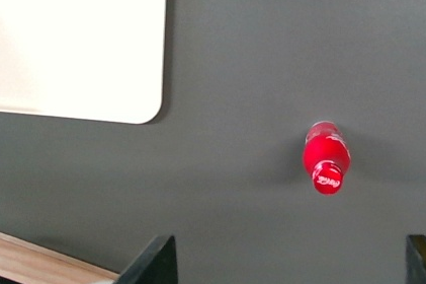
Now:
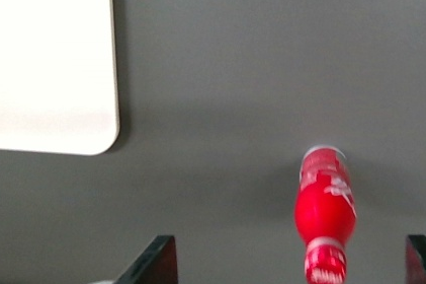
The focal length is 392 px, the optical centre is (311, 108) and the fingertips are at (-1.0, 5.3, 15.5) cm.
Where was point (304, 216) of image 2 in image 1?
[310, 155]
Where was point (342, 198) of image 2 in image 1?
[339, 142]
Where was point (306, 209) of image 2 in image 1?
[311, 150]
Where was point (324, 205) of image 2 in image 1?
[325, 145]
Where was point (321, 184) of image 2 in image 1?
[323, 134]
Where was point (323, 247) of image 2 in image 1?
[325, 163]
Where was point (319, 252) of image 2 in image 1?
[322, 166]
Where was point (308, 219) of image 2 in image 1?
[314, 153]
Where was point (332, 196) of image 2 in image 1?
[332, 140]
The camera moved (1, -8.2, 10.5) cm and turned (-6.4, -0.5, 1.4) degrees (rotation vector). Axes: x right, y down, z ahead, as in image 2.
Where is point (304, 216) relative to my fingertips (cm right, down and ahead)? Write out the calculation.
Match in image 1: (310, 155)
Lens distortion: small
With the camera's turn undone = (310, 155) rotated by (6.4, 0.5, -1.4) degrees = (314, 111)
Disparity in y = 111 - 216 = -105 px
Pixels from centre = 111 - 108 = 3 px
Depth = (focal length * move down - pixels from centre * move ahead) / disparity = (392 * (-8.2) - 3 * 10.5) / (-105) = (-3214.4 - 31.5) / (-105) = -3245.9 / (-105) = 30.9 cm
Right of the camera = (x - centre x) * depth / focal length = (304 - 311) * 30.9 / 392 = -0.6 cm
Down from the camera = (y - centre y) * depth / focal length = (216 - 108) * 30.9 / 392 = 8.5 cm
Offset = (right, down, depth) - fingertips = (-0.6, 8.5, 30.9) - (-1.0, 5.3, 15.5) = (0.4, 3.2, 15.4) cm
Would the fingertips close on that exact spot? no
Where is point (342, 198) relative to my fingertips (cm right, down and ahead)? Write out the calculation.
Match in image 1: (339, 142)
Lens distortion: small
With the camera's turn undone = (339, 142) rotated by (6.4, 0.5, -1.4) degrees = (343, 97)
Disparity in y = 97 - 198 = -101 px
Pixels from centre = 97 - 108 = -11 px
Depth = (focal length * move down - pixels from centre * move ahead) / disparity = (392 * (-8.2) - (-11) * 10.5) / (-101) = (-3214.4 - (-115.5)) / (-101) = -3098.9 / (-101) = 30.7 cm
Right of the camera = (x - centre x) * depth / focal length = (342 - 311) * 30.7 / 392 = 2.4 cm
Down from the camera = (y - centre y) * depth / focal length = (198 - 108) * 30.7 / 392 = 7.0 cm
Offset = (right, down, depth) - fingertips = (2.4, 7.0, 30.7) - (-1.0, 5.3, 15.5) = (3.4, 1.7, 15.2) cm
Would the fingertips close on that exact spot? no
